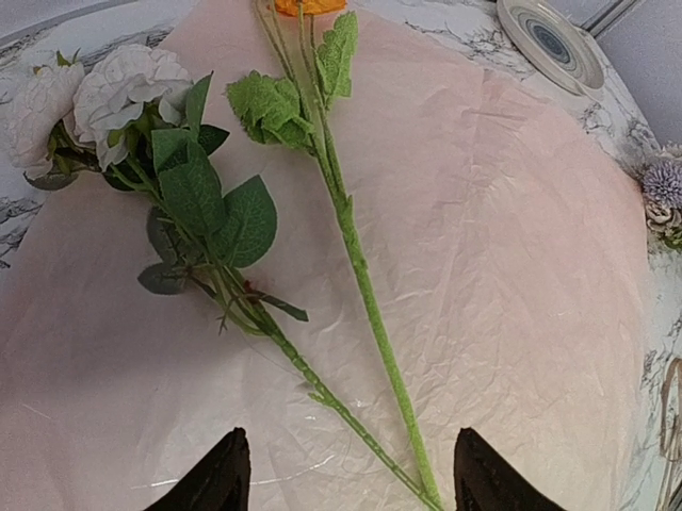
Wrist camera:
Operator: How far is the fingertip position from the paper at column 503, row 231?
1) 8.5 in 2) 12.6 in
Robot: 1) 8.5 in
